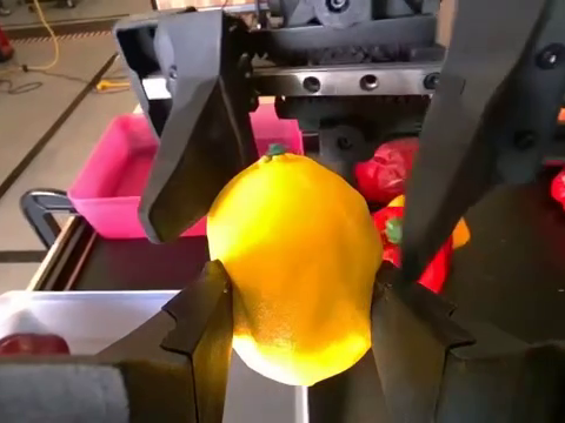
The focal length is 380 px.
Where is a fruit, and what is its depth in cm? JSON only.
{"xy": [291, 230], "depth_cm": 9.2}
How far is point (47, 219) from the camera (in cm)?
47.1
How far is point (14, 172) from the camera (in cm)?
217.2
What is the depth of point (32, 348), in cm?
27.1
